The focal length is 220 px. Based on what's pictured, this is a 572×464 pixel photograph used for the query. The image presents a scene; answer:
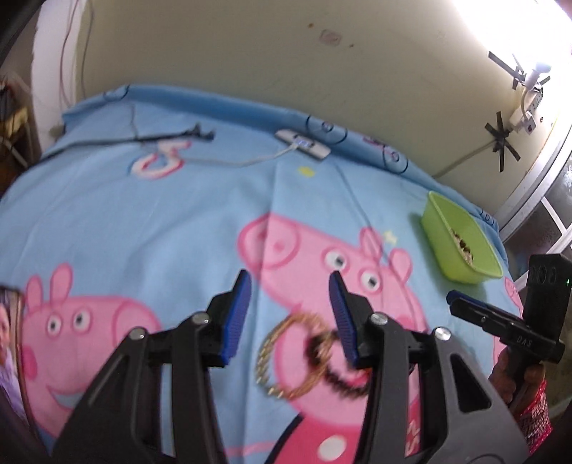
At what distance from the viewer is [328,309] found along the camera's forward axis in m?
0.185

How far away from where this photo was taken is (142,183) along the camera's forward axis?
0.676 feet

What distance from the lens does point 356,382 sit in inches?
5.66

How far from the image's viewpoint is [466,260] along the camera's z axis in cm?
22.0

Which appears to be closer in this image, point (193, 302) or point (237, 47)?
point (193, 302)

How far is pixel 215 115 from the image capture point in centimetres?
34.6

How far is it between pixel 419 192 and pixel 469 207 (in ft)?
0.753

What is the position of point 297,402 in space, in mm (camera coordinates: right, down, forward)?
(6, 128, 123)

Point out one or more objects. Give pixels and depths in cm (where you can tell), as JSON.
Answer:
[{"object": "blue cartoon-pig bedsheet", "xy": [143, 221], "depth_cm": 17.8}, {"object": "black cable", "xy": [168, 136]}, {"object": "dark beaded strand", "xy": [340, 382]}, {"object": "red patterned sleeve", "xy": [536, 418]}, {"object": "green tub", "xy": [461, 236], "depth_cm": 36.5}]

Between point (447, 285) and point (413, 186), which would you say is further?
point (413, 186)

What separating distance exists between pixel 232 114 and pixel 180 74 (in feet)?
0.470

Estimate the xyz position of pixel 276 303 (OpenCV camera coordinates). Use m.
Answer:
(-0.010, 0.063, 0.175)

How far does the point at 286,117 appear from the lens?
0.363 metres

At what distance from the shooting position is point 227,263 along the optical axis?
18.3 centimetres

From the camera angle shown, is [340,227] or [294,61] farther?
[294,61]

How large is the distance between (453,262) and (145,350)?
0.339 m

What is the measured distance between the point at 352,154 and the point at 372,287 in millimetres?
276

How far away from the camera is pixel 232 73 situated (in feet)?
1.033
